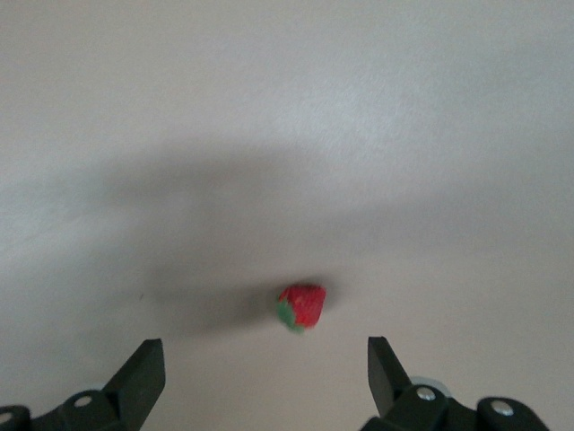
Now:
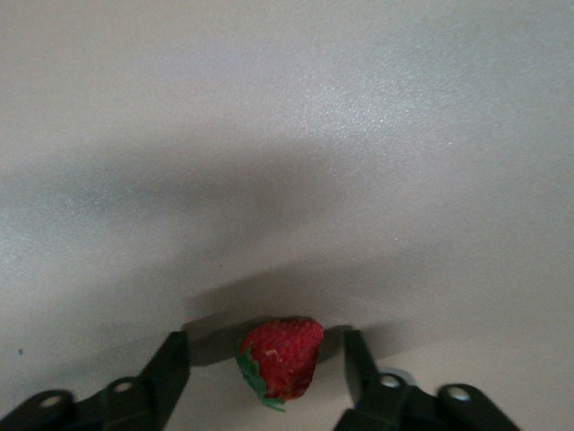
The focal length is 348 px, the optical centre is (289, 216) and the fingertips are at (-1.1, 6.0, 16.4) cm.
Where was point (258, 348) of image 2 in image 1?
[291, 298]
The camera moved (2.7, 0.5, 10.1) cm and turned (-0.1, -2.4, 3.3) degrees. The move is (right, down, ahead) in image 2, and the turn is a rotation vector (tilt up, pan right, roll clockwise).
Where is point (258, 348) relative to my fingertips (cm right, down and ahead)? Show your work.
Match in image 1: (291, 298)
Lens distortion: small
With the camera's turn undone = (291, 298) rotated by (0.1, 2.4, -3.3) degrees = (310, 297)
Disparity in x = 310 - 258 = 52 px
Pixels from centre = 310 - 289 = 21 px
Depth = (focal length · move right - pixels from centre · move ahead) / disparity = (348 · 2.7 - 21 · 10.1) / 52 = (939.6 - 212.1) / 52 = 727.5 / 52 = 14.0 cm
Right of the camera = (x - centre x) · depth / focal length = (258 - 289) · 14.0 / 348 = -1.2 cm
Down from the camera = (y - centre y) · depth / focal length = (348 - 216) · 14.0 / 348 = 5.3 cm
From the fingertips = (right, down, depth) - fingertips = (-1.2, 5.3, 14.0) - (-1.1, 6.0, 16.4) = (-0.1, -0.7, -2.4) cm
Would the fingertips close on that exact spot? yes
